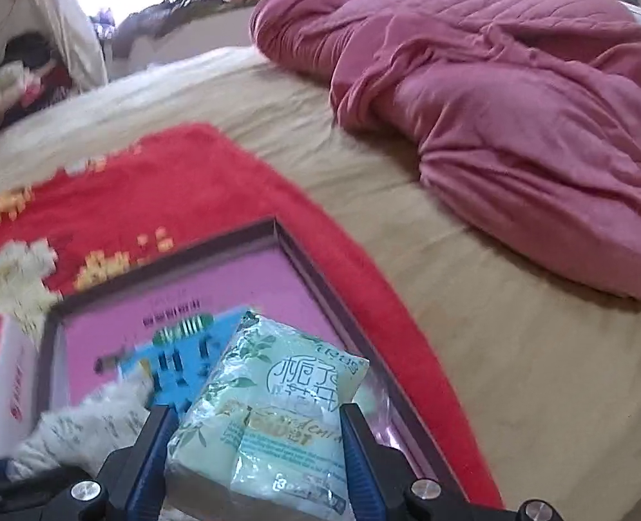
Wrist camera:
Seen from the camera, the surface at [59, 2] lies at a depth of 162.9 cm.
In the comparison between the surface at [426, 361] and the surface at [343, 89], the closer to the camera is the surface at [426, 361].
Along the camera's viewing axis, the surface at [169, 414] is 10.0 cm out.
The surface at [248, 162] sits 51.8 cm from the camera.
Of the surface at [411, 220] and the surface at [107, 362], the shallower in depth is the surface at [107, 362].
